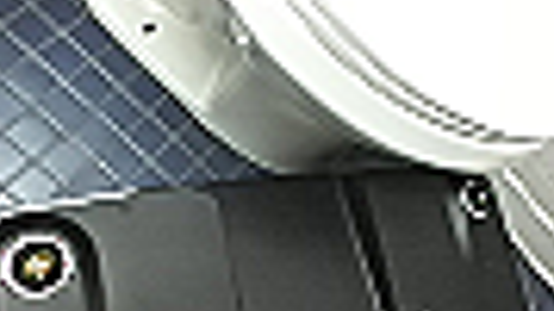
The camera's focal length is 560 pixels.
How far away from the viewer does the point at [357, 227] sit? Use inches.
about 27.6 in
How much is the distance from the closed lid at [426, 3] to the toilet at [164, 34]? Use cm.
about 48.2 cm
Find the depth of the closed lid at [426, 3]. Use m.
about 0.540 m
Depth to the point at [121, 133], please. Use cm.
about 85.9 cm
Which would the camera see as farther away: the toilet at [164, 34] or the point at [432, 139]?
the toilet at [164, 34]
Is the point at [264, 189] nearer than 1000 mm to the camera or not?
yes
